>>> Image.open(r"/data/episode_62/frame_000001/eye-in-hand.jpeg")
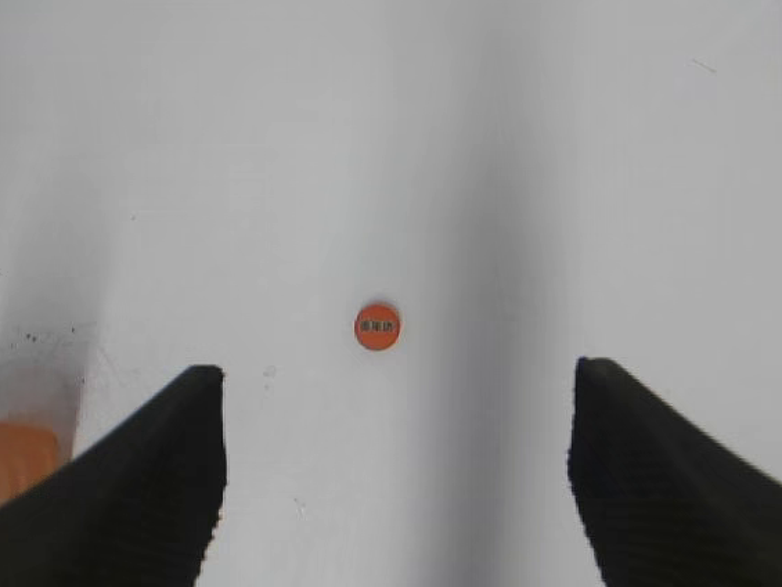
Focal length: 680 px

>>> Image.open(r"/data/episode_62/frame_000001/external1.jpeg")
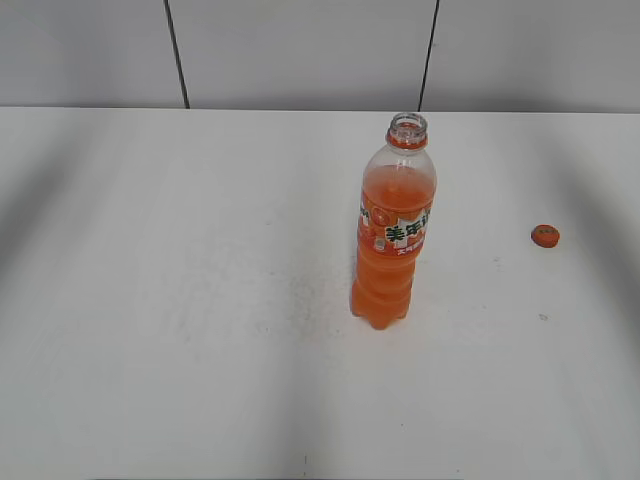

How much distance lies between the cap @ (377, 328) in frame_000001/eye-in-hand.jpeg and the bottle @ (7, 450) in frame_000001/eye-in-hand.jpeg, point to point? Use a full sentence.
Measured in 3D, the distance from the cap @ (377, 328) in frame_000001/eye-in-hand.jpeg to the bottle @ (7, 450) in frame_000001/eye-in-hand.jpeg is 21.6 centimeters.
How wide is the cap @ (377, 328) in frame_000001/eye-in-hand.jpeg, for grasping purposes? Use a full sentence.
The estimated width of the cap @ (377, 328) in frame_000001/eye-in-hand.jpeg is 2.9 centimeters.
